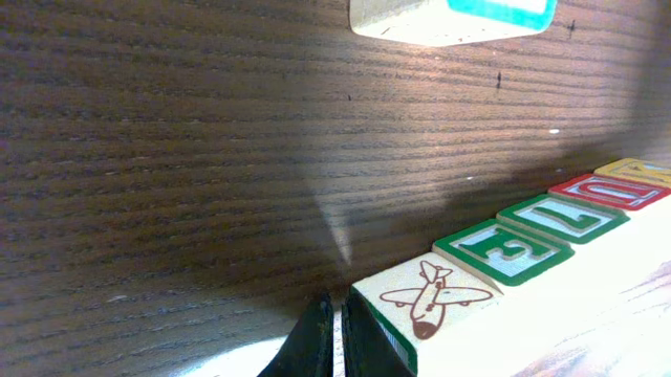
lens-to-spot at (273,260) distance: 84 millimeters
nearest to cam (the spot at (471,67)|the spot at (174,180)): the spot at (174,180)
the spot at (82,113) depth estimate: 59 millimeters
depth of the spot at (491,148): 112 millimeters
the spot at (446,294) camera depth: 88 millimeters
